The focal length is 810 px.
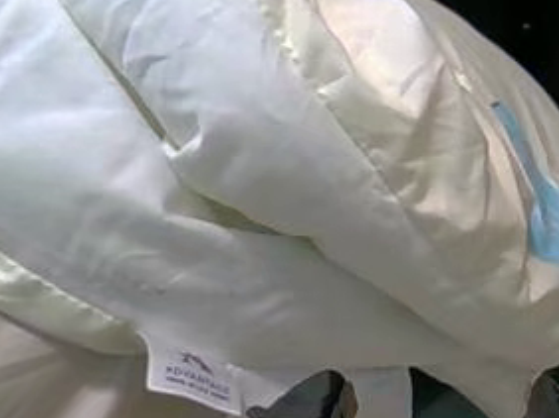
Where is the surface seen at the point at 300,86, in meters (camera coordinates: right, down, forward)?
(0.008, -0.039, 0.268)

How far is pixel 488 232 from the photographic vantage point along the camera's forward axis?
0.969ft

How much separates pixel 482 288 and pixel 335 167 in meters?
0.08

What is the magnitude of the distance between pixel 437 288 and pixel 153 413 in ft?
0.45

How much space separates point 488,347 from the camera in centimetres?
34.3

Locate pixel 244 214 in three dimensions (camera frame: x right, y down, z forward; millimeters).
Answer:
(-11, 2, 290)

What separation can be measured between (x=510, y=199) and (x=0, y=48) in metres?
0.19

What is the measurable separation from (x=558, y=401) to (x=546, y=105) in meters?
0.39

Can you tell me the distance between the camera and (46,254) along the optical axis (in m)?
0.30

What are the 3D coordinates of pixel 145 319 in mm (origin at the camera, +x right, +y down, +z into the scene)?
(-50, 42, 309)

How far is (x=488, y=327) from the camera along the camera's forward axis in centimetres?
32.6

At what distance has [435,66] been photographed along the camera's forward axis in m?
0.28

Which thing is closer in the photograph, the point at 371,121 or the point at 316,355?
the point at 371,121

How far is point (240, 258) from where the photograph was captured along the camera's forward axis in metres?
0.30

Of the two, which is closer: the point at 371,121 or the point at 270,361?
the point at 371,121

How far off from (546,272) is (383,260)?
7.4cm

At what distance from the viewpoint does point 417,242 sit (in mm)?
291

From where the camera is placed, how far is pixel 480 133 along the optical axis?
11.42 inches

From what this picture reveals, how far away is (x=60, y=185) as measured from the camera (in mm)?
289

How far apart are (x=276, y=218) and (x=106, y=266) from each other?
2.57 inches
